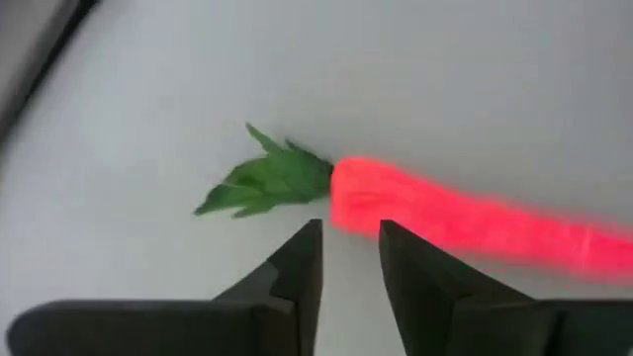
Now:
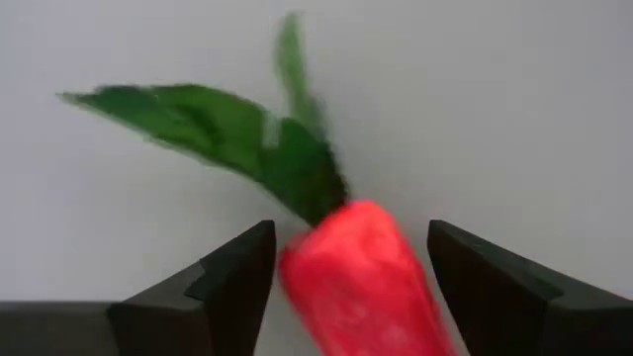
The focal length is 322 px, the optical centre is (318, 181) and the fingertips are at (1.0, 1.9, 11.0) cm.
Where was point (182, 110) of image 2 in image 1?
[240, 181]
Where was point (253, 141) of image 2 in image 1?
[275, 174]
